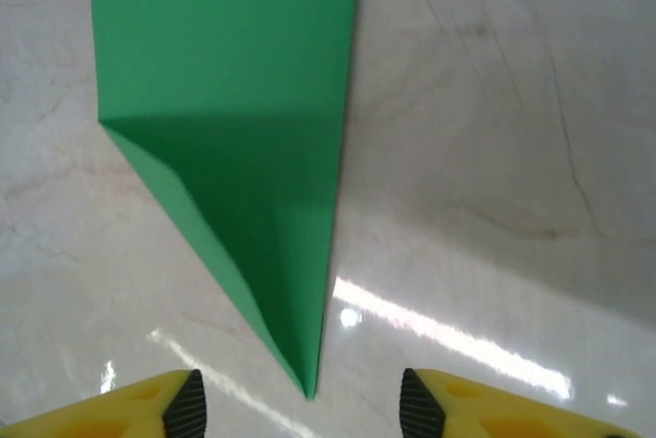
Q1. In the wrist camera image, what side-to-side and up-down translation aligns the tool tip with the green paper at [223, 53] in cm?
A1. left: 2.6 cm; up: 6.0 cm

Q2. How far in the gripper's pointing direction does the green paper lie beyond the fingertips in cm?
A2. about 8.7 cm

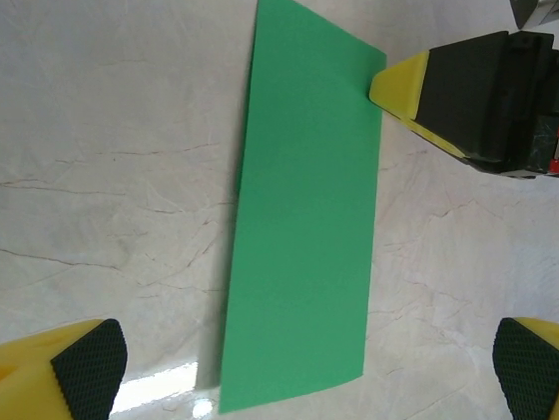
Q3. How far in the gripper's pointing direction does the green sheet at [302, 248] lie beyond the fingertips in cm?
A3. about 9.5 cm

